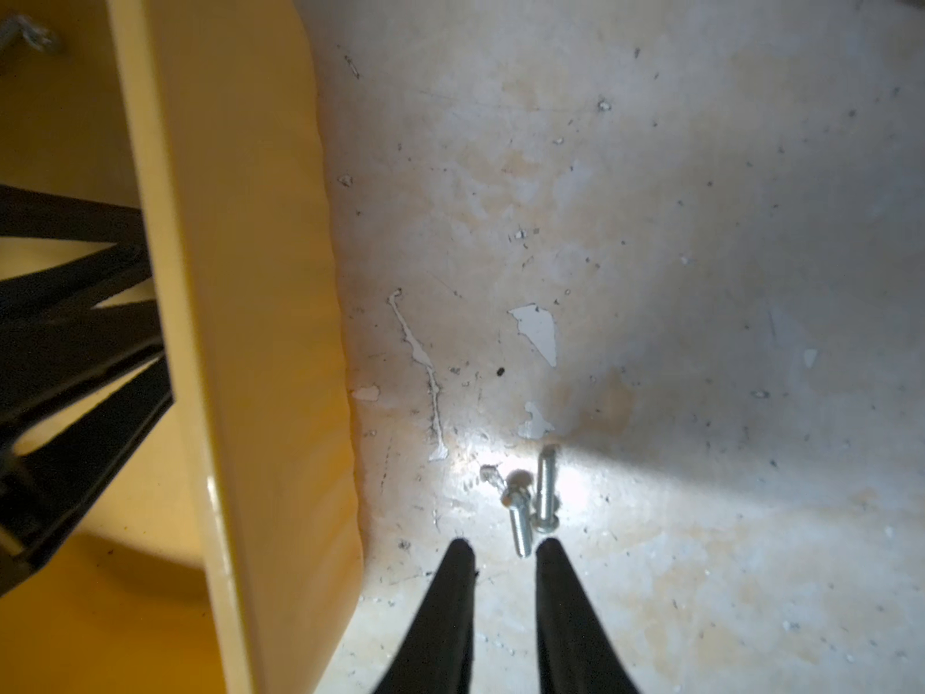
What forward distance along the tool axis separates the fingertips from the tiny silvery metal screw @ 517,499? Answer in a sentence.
The along-axis distance from the fingertips to the tiny silvery metal screw @ 517,499 works out to 3.4 centimetres.
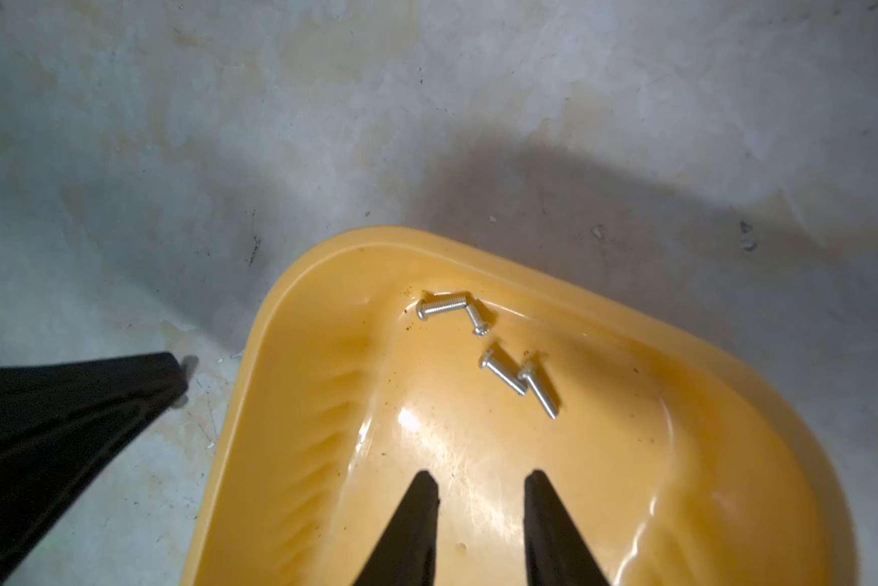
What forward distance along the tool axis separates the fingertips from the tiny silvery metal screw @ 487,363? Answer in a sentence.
The along-axis distance from the fingertips to the tiny silvery metal screw @ 487,363 works out to 6.0 centimetres.
